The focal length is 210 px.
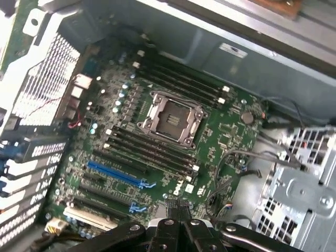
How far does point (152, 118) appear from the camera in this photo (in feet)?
1.107

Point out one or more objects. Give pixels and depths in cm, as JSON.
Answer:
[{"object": "CPU socket", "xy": [170, 119], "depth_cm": 34.3}]

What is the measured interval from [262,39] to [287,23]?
24.9 centimetres

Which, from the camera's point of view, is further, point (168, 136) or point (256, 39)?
point (168, 136)

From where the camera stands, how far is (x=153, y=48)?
0.331 metres

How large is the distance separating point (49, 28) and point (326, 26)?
458mm

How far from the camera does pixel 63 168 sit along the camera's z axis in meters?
0.338

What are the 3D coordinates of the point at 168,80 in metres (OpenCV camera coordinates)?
(0.002, -0.080, 0.343)

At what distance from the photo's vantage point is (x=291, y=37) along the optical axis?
14.88 inches

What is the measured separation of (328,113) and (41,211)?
0.474 metres

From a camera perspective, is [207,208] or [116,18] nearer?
[116,18]

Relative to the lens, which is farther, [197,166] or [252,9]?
[252,9]

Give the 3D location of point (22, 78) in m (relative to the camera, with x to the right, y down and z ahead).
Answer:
(-0.133, -0.046, 0.188)

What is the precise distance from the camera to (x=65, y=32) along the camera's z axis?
241mm

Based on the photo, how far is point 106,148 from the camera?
31.8cm

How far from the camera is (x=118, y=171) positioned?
34.1 centimetres

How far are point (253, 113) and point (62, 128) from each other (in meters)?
0.316

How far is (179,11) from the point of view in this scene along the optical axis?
0.195 metres
